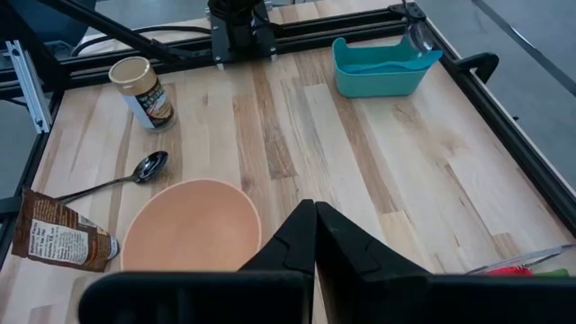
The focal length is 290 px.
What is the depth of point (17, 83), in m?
0.557
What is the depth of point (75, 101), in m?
0.548
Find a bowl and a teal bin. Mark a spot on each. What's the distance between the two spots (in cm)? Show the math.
Bowl: at (194, 233), depth ≈ 37.2 cm
Teal bin: at (379, 71), depth ≈ 47.1 cm
Difference across the image ≈ 35.7 cm
Depth difference = 47.1 - 37.2 = 9.9 cm
Distance = √(difference across the image² + depth difference²) = √(35.7² + 9.9²) = 37.0 cm
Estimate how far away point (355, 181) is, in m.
0.423
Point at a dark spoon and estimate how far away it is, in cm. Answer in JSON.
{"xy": [150, 166], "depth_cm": 43.1}
